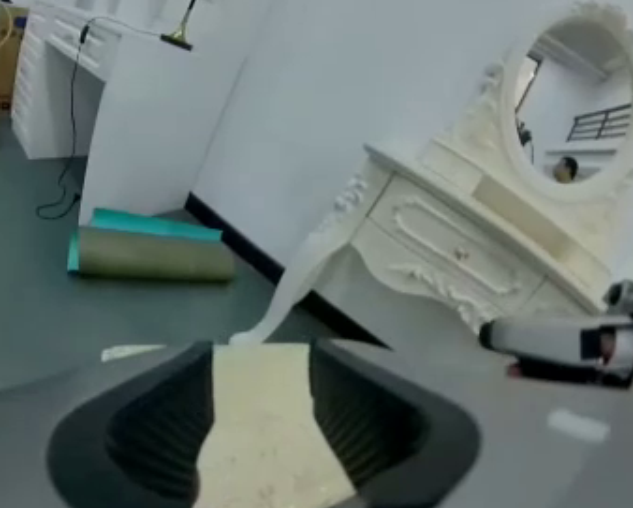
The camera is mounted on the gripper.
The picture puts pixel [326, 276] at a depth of 1.17m.
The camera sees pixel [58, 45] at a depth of 0.56m.
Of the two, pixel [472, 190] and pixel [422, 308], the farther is pixel [422, 308].
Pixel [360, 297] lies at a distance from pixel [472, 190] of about 0.58m.
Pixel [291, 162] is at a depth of 1.06m.
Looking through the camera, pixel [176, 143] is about 0.96m away.
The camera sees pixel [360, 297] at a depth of 1.15m.
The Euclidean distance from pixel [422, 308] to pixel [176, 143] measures 1.14m.
